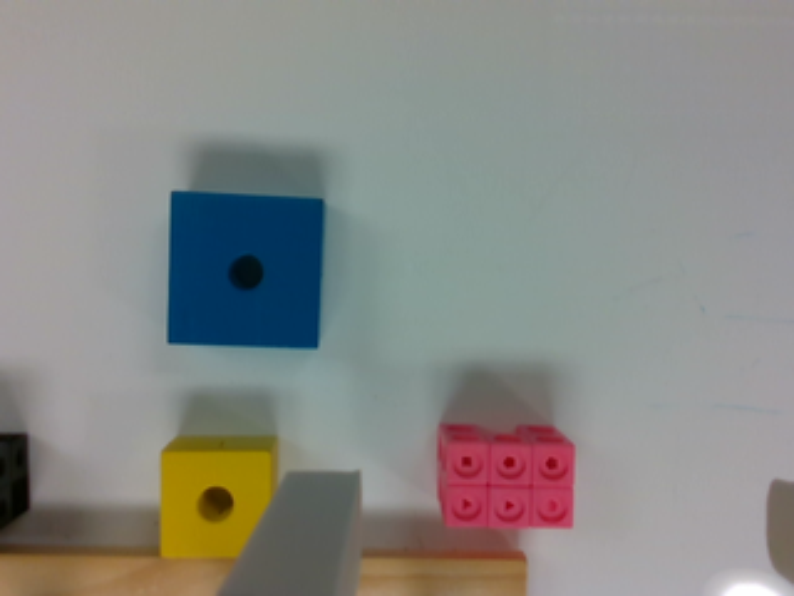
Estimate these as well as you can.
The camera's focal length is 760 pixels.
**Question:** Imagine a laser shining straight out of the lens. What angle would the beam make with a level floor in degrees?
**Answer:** 86 deg

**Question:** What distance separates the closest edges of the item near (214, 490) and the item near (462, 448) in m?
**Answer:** 0.077 meters

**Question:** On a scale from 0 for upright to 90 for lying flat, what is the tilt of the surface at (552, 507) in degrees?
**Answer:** 87 deg

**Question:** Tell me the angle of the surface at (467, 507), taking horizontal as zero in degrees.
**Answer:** 4 deg

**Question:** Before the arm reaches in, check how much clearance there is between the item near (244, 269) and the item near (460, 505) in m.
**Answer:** 0.088 meters

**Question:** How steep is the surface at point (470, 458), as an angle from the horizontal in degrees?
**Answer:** 3 deg

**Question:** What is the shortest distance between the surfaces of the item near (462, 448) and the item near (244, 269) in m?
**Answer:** 0.073 meters

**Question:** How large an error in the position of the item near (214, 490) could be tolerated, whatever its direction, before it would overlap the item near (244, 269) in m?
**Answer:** 0.047 meters

